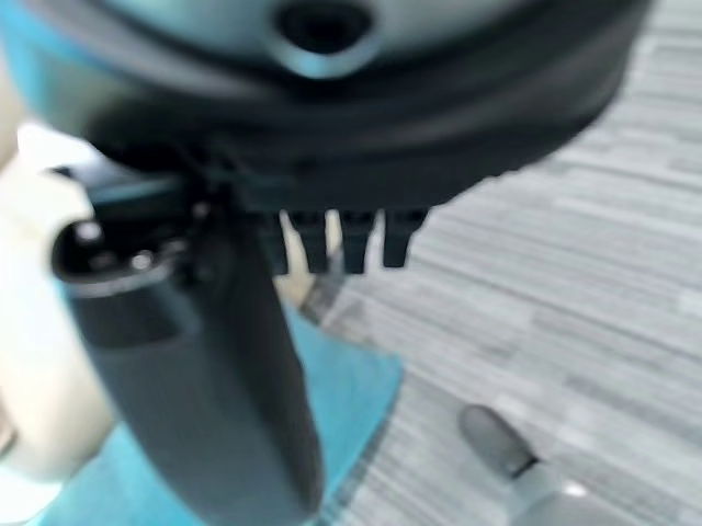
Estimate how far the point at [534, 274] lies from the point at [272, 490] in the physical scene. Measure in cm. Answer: About 62.8cm.
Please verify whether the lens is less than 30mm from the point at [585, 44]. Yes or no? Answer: No.
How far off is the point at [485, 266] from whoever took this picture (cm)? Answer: Maybe 64.2cm.
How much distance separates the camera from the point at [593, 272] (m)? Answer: The camera is 0.573m from the point at [593, 272].
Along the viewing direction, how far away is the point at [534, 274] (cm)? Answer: Maybe 60.5cm.
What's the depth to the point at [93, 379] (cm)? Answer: That's 37.7cm.
